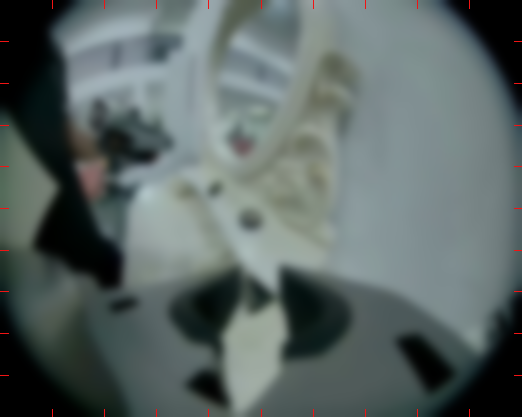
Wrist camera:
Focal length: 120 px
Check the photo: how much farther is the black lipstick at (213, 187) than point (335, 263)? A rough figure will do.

0.13 metres

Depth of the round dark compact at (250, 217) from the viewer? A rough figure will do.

0.27 metres

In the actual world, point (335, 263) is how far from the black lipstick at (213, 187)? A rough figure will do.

0.39 metres

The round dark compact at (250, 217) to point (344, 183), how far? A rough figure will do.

0.20 metres

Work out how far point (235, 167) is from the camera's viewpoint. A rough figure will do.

0.36 metres

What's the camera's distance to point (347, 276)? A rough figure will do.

0.22 metres

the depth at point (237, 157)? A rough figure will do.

0.40 metres

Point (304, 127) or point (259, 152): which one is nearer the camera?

point (304, 127)

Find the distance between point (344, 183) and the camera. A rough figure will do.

0.19 metres

